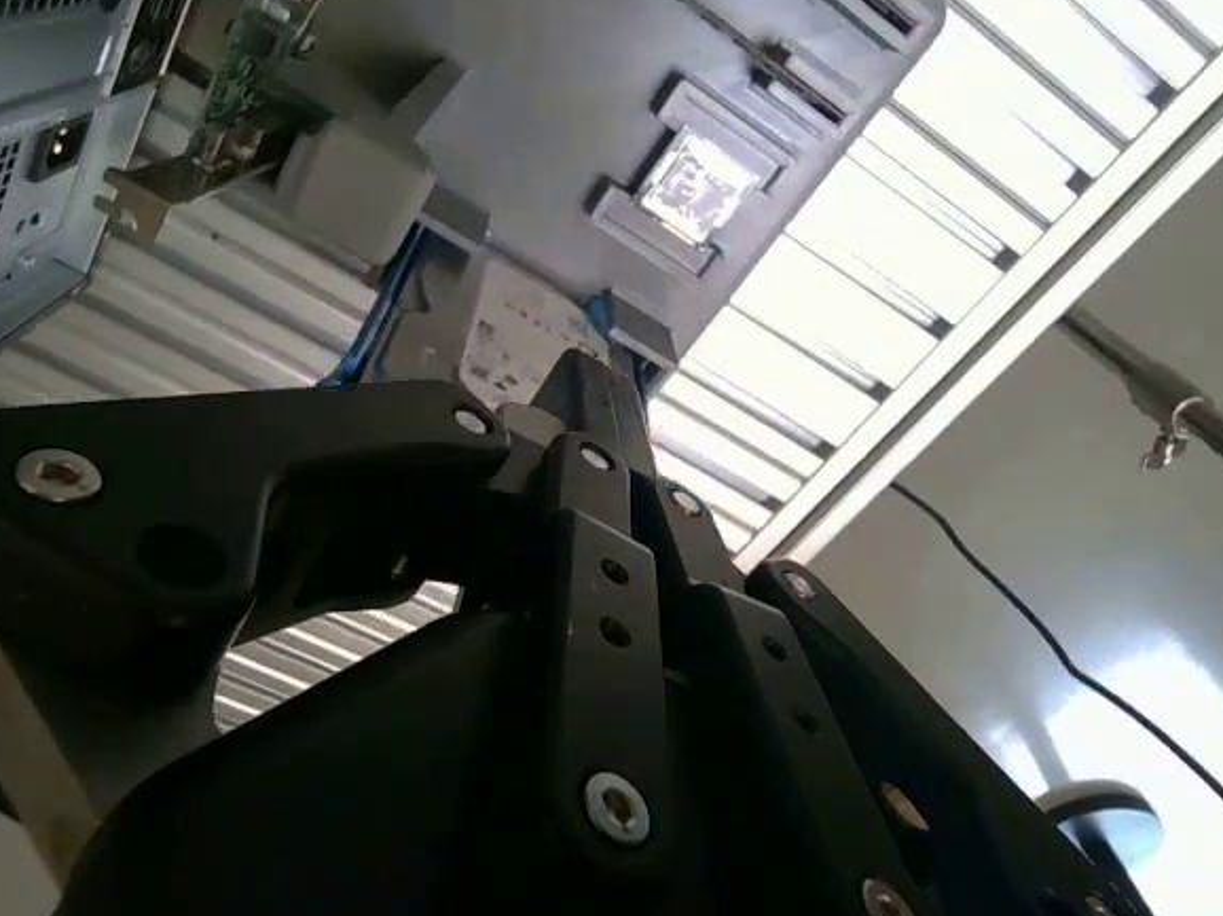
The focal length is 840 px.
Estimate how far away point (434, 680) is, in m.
0.076
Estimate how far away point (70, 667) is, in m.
0.067
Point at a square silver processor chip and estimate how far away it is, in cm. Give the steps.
Position in the image: (699, 187)
Opposite edges: (669, 229), (724, 151)
Size in pixels = sqrt((724 - 669)^2 + (229 - 151)^2) = 95 px
Actual size ≈ 3.6 cm
Depth = focal length * actual size / size in pixels = 840 * 3.6 / 95 = 31.8 cm
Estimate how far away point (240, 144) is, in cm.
27.8
